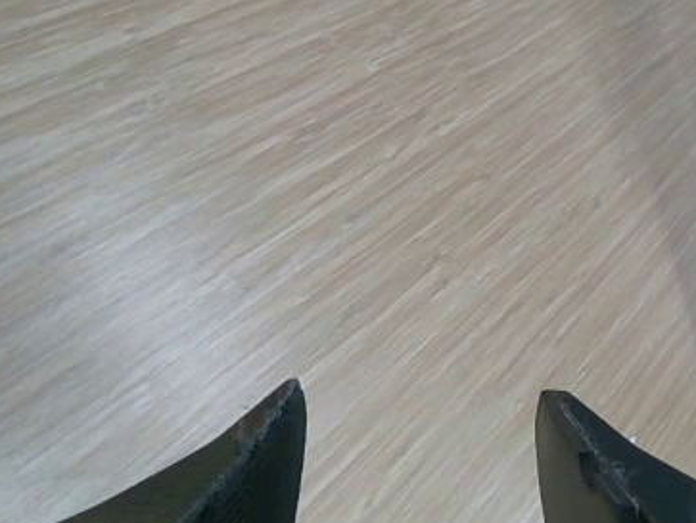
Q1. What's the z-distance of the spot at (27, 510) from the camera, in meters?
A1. 0.234 meters

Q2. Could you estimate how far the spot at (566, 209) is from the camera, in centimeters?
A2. 41.9 centimeters

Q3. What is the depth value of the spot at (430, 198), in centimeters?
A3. 34.9 centimeters

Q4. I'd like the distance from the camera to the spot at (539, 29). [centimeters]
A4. 40.8 centimeters

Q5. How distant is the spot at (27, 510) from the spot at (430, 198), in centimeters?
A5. 20.5 centimeters

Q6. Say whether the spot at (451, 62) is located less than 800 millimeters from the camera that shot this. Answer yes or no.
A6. Yes

